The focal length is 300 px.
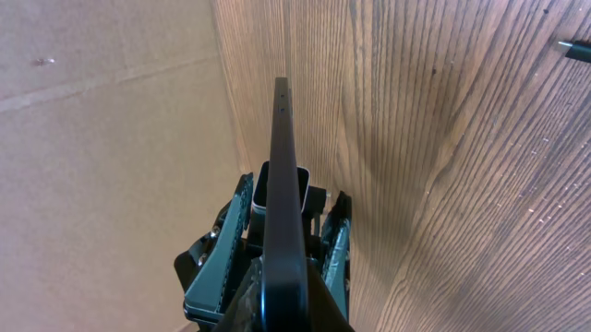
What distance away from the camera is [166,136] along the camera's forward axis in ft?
1.62

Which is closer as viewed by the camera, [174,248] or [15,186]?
[15,186]

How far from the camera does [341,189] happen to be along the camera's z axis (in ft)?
1.38

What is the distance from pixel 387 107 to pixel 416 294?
26.7cm

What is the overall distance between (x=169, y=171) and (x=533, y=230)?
1.658 ft

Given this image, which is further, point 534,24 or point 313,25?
point 313,25

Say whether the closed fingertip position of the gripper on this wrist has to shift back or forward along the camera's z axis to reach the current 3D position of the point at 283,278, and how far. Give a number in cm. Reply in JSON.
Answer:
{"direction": "back", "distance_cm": 2.7}

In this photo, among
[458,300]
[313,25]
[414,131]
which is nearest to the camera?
[414,131]

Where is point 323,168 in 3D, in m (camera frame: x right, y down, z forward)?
(0.043, 0.005, 0.426)

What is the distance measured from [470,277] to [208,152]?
1.488ft

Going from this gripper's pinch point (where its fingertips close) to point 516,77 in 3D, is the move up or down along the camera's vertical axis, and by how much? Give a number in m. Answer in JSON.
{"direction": "up", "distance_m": 0.098}

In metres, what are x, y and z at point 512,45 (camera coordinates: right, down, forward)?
(0.152, -0.083, 0.206)

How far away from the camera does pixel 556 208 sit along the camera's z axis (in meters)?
0.23

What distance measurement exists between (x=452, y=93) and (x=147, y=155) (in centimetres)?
44.1

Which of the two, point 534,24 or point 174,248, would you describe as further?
point 174,248

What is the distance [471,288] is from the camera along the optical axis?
332mm

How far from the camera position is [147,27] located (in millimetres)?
403

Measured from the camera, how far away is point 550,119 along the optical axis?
210mm

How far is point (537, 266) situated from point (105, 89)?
52.8 cm

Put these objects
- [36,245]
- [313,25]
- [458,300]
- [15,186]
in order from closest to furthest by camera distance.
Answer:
1. [313,25]
2. [458,300]
3. [15,186]
4. [36,245]

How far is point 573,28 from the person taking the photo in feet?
0.59

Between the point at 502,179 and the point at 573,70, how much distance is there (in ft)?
0.31

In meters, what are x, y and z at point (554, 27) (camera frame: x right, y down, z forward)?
(0.164, -0.087, 0.187)

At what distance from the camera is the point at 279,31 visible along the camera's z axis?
0.36 m

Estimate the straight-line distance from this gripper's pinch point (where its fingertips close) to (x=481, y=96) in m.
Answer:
0.22

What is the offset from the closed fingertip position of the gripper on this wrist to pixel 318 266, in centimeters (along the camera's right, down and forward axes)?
(1.7, 3.3, 10.3)

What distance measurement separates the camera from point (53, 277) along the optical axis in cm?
46.6
